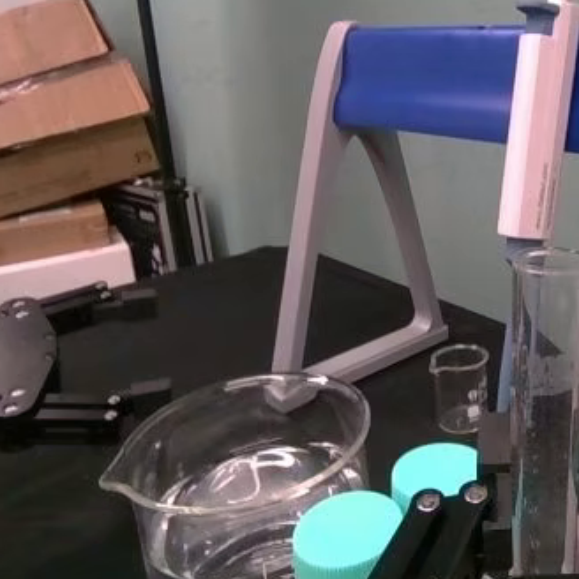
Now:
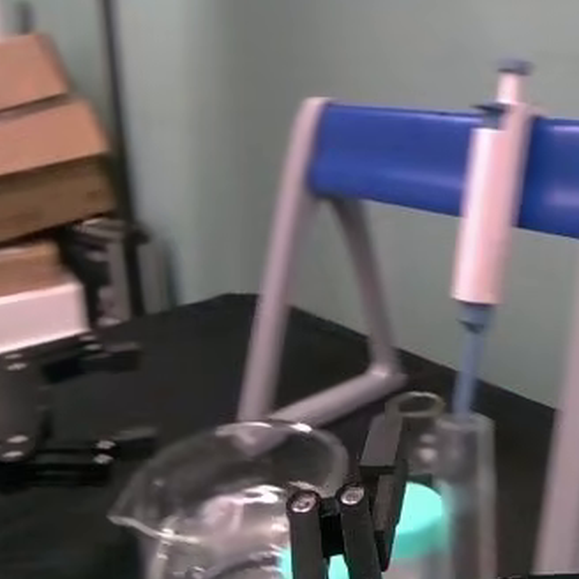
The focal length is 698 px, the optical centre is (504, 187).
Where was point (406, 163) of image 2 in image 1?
[441, 86]
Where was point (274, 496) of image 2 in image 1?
[293, 459]
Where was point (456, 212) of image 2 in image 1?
[500, 139]
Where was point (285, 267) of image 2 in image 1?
[312, 209]
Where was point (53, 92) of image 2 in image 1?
[95, 52]
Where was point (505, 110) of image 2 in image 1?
[553, 11]
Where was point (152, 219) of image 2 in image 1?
[196, 177]
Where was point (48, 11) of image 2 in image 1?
out of view
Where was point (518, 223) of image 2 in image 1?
[570, 145]
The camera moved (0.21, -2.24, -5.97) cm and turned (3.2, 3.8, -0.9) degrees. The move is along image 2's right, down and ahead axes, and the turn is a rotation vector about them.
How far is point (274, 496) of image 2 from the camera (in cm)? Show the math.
In image 1: (293, 459)
Lens distortion: small
Corrected for the turn = (293, 459) rotated by (-3.2, -3.8, 0.9) degrees = (231, 508)
Disparity in x = 231 - 274 = -43 px
Pixels from centre = 231 - 504 = -273 px
Depth = (focal length · move right - pixels from centre · move ahead) / disparity = (698 · 0.21 - (-273) · (-5.97)) / (-43) = (146.58 - 1629.81) / (-43) = -1483.23 / (-43) = 34.5 cm
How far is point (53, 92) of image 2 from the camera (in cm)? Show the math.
In image 1: (95, 52)
Lens distortion: small
Corrected for the turn = (95, 52) rotated by (-3.2, -3.8, 0.9) degrees = (37, 80)
Disparity in x = 37 - 53 = -16 px
Pixels from centre = 37 - 504 = -467 px
Depth = (focal length · move right - pixels from centre · move ahead) / disparity = (698 · 0.21 - (-467) · (-5.97)) / (-16) = (146.58 - 2787.99) / (-16) = -2641.41 / (-16) = 165.1 cm
